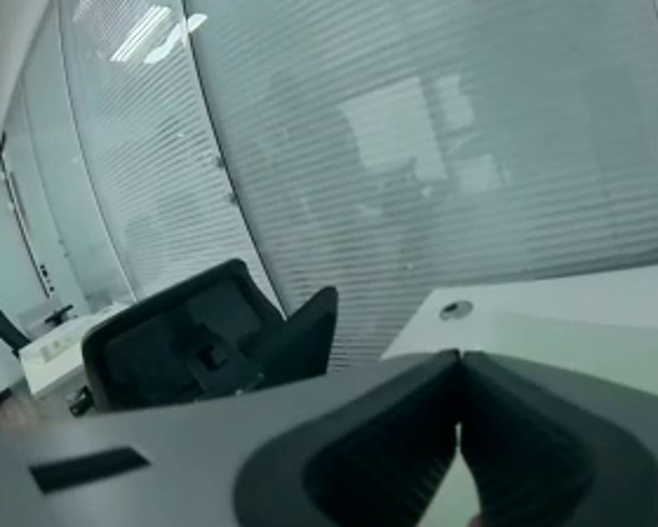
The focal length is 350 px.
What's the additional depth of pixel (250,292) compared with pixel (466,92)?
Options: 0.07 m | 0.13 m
0.13 m
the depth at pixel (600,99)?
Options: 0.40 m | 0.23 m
0.40 m
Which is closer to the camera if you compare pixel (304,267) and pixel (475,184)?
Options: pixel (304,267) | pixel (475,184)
pixel (475,184)
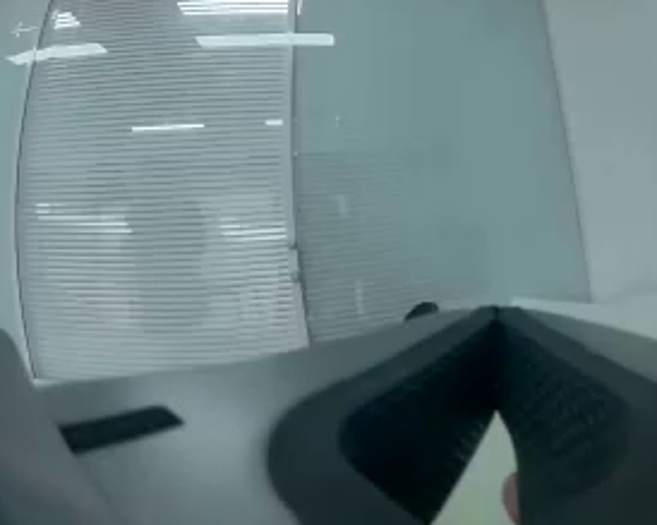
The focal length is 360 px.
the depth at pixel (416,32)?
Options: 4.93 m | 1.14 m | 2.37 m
1.14 m
